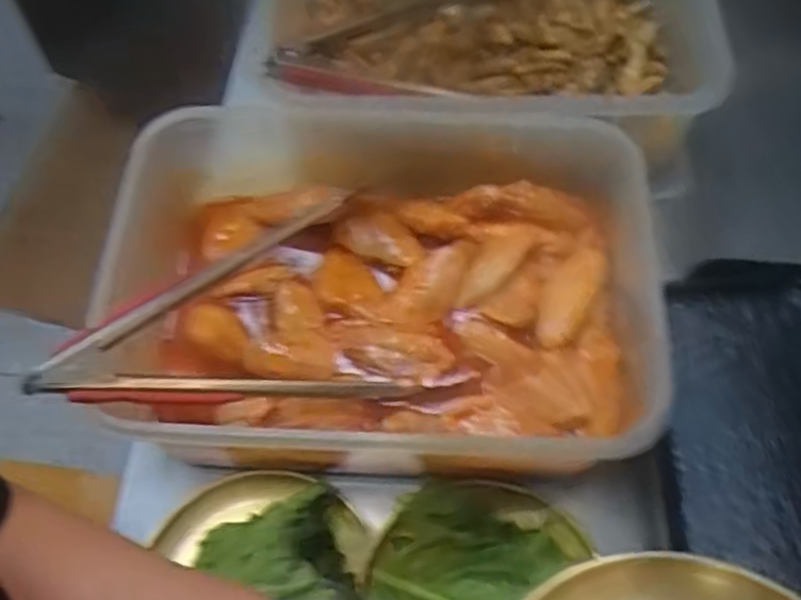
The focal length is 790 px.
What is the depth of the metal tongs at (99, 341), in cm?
50.0
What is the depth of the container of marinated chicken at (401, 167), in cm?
54.8
